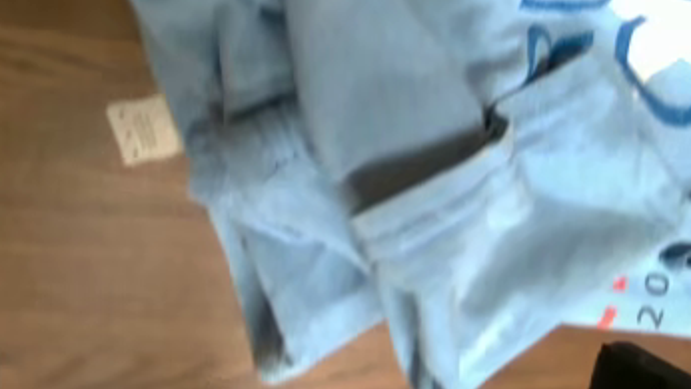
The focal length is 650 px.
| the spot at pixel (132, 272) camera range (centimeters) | 28.4 |
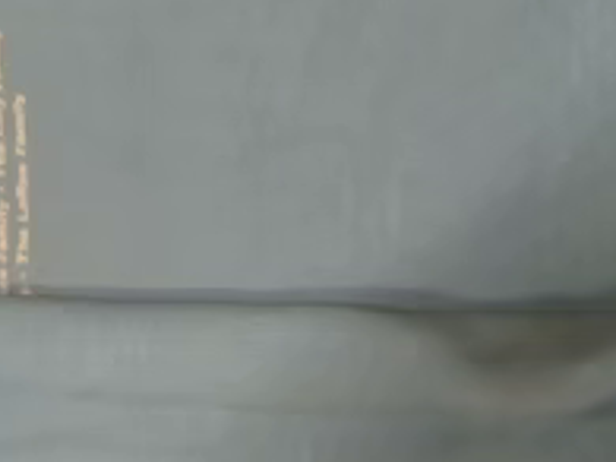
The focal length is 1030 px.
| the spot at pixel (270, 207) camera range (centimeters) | 34.1 |
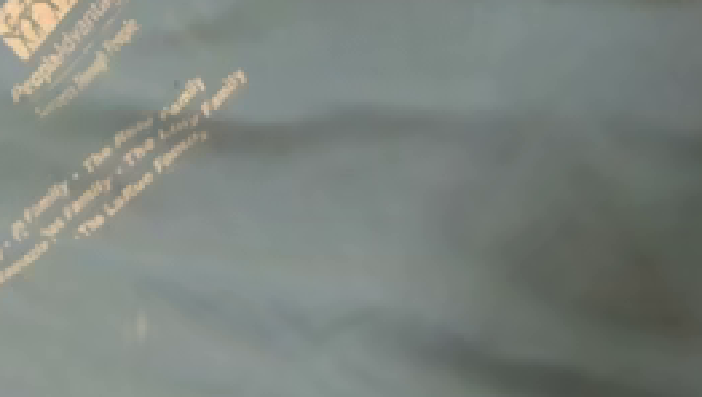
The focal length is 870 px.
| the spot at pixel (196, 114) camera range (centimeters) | 29.2 |
